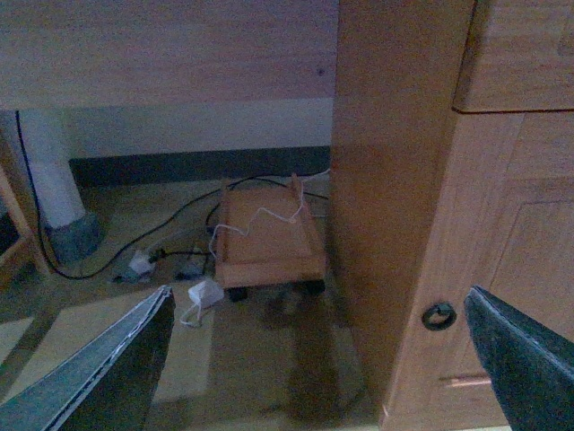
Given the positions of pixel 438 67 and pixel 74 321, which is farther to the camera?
pixel 74 321

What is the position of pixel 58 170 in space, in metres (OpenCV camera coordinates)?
(-0.643, -0.140, 0.997)

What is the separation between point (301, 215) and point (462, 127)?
2.400 feet

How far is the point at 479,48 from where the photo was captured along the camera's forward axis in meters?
0.276

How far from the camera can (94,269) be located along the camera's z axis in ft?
3.367

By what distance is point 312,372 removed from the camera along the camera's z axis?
2.300 feet

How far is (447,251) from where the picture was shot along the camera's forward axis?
0.376 metres

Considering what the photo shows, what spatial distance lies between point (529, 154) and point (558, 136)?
0.026m

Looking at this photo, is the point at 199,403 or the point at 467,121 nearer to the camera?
the point at 467,121

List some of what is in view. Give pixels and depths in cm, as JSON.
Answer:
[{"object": "small wooden cart", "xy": [268, 238], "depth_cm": 93.4}, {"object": "cabinet door", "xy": [511, 234], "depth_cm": 36.7}, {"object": "white adapter", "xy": [205, 292], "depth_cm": 84.6}]

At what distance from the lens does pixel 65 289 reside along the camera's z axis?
92.3 centimetres

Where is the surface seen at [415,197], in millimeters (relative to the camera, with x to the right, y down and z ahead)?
(138, -24, 384)

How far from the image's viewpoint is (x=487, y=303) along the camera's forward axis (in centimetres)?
9.1

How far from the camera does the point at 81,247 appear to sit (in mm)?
1094

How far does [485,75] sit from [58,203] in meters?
1.112

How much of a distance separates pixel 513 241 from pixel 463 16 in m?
0.228

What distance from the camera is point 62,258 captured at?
108.0 centimetres

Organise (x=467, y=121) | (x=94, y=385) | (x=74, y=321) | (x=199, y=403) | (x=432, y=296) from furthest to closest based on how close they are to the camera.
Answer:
(x=74, y=321) → (x=199, y=403) → (x=432, y=296) → (x=467, y=121) → (x=94, y=385)
